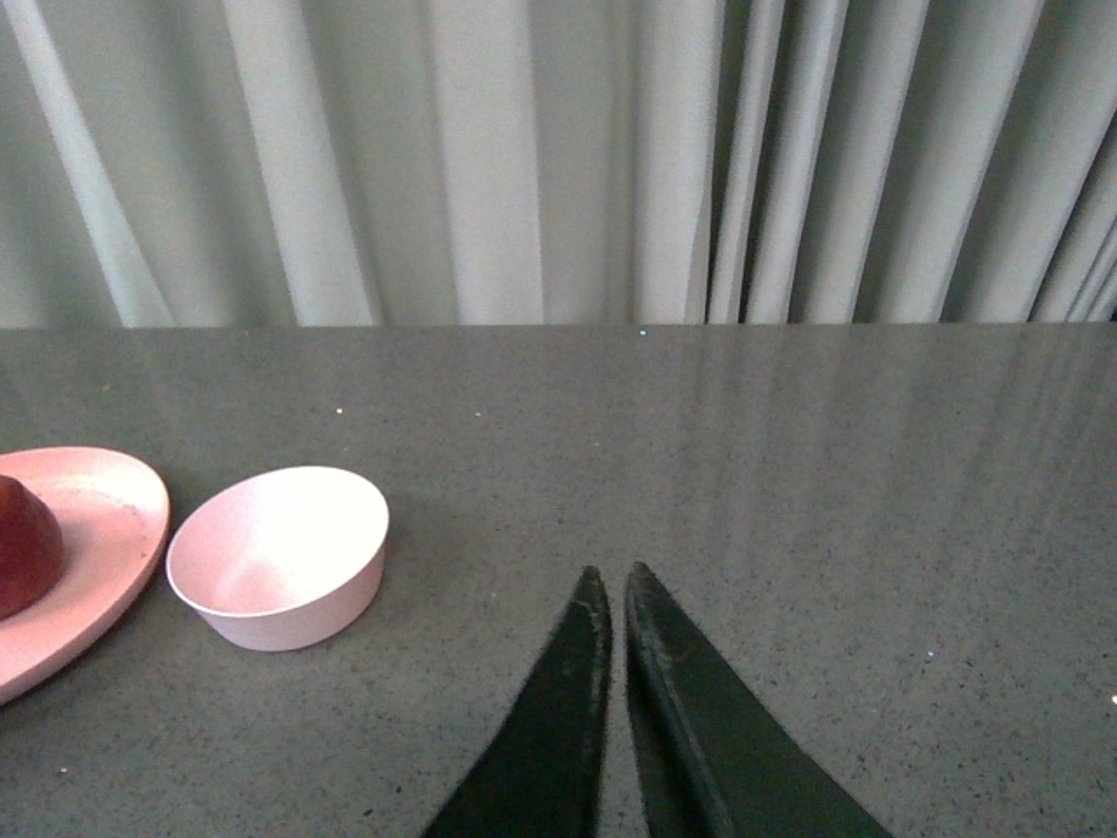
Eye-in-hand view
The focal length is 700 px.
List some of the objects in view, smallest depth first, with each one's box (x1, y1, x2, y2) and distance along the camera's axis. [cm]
- red apple: [0, 475, 63, 620]; 38.8 cm
- pink bowl: [168, 466, 389, 651]; 42.6 cm
- pink plate: [0, 447, 169, 705]; 46.6 cm
- white curtain: [0, 0, 1117, 326]; 62.7 cm

